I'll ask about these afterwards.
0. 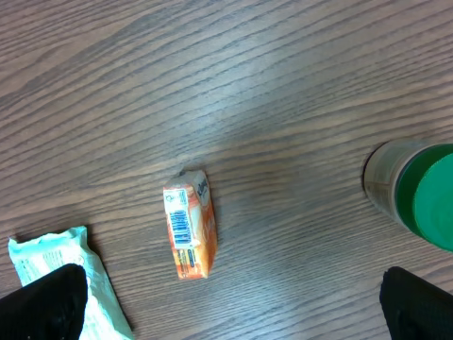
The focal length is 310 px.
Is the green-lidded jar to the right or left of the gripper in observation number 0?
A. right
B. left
A. right
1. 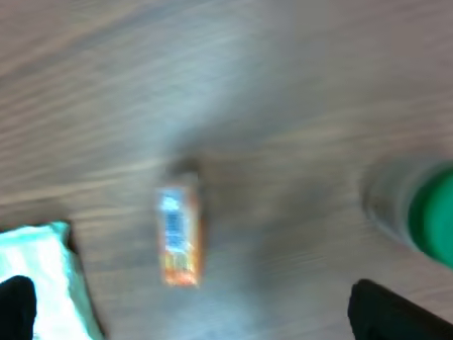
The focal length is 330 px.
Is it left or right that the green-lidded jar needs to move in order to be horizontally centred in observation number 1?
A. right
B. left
B. left
